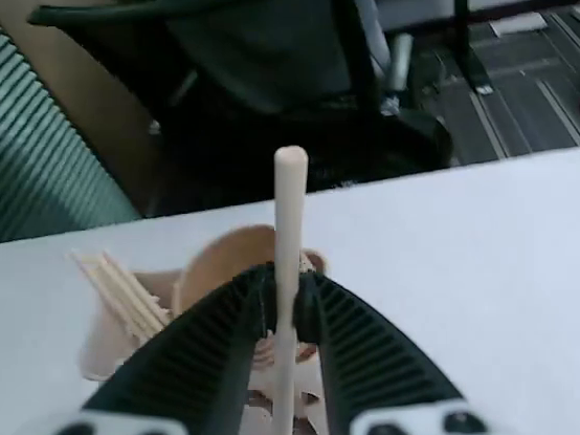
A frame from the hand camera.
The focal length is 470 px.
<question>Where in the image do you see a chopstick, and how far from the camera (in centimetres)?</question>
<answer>(290, 187), 12.2 centimetres</answer>
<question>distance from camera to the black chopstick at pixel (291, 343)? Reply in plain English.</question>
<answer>There isn't a black chopstick in this view.</answer>
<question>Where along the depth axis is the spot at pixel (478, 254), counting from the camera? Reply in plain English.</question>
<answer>Its depth is about 43.9 centimetres.</answer>
